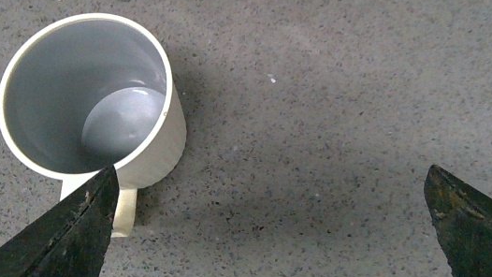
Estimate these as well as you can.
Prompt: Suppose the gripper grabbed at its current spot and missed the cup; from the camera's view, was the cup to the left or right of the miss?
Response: left

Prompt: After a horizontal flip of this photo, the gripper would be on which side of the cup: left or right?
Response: left

